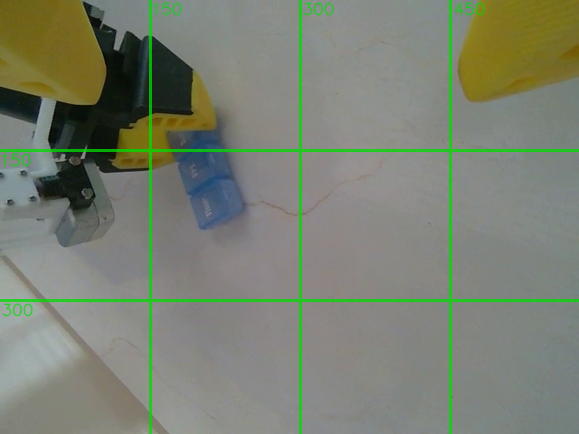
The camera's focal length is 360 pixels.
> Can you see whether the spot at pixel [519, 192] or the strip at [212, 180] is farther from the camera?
the strip at [212, 180]
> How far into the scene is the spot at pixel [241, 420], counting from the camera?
~30.8 cm
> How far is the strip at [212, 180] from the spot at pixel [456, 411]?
~21.0 cm
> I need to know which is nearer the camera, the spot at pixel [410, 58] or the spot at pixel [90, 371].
the spot at pixel [410, 58]
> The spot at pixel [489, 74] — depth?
~8.3 cm
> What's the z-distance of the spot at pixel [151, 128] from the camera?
~23.4 cm
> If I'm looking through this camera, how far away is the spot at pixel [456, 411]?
~19.3 cm
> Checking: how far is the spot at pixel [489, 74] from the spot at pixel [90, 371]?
~56.1 cm
